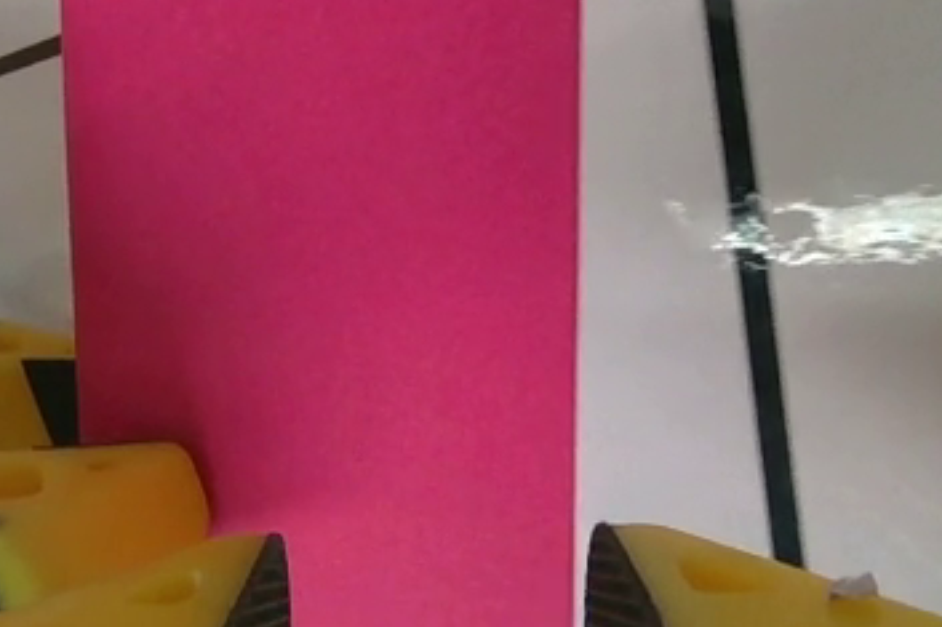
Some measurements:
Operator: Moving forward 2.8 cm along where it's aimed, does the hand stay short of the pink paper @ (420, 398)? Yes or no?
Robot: yes
